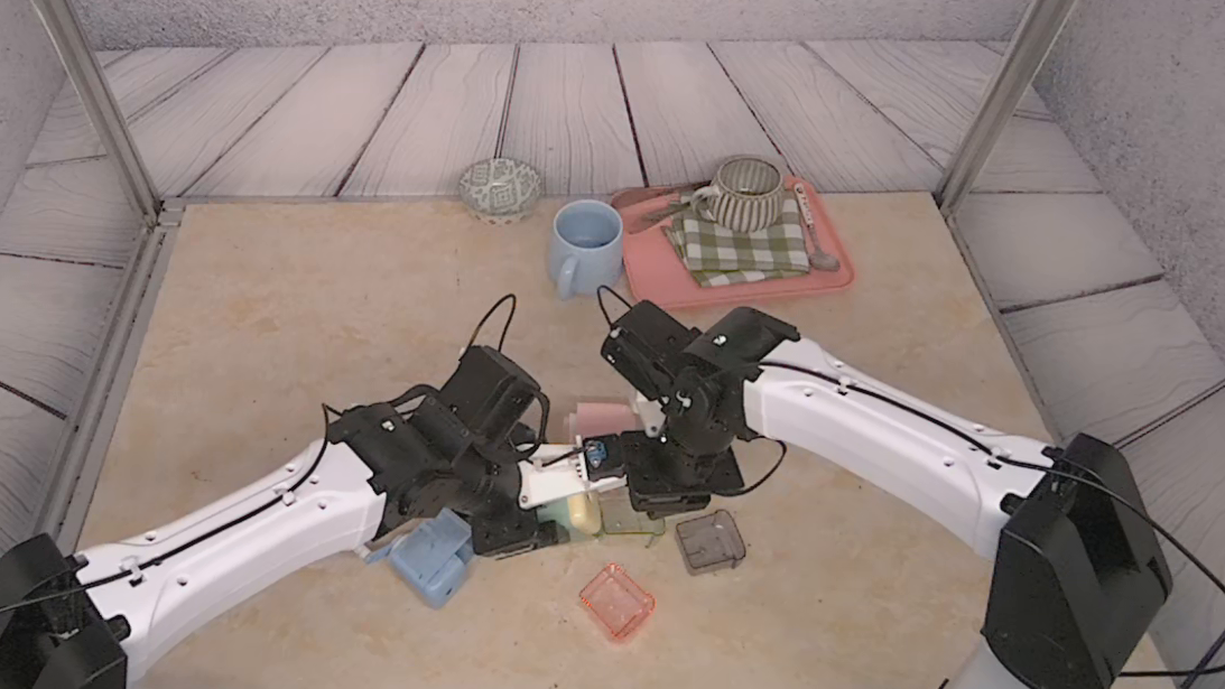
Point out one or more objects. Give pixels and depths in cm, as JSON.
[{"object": "red transparent tray", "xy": [611, 595], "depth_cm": 87.0}, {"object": "metal spoon", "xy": [823, 263], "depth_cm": 114.4}, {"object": "green checkered cloth", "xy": [713, 255], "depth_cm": 114.7}]
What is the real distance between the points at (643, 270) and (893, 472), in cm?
64.1
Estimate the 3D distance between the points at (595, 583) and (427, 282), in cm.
45.9
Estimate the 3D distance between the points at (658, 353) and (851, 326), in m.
0.539
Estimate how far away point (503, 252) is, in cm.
116.9
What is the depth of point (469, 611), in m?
0.862
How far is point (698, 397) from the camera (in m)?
0.606
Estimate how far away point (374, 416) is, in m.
0.598
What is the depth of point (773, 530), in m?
0.911
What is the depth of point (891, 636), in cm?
84.4
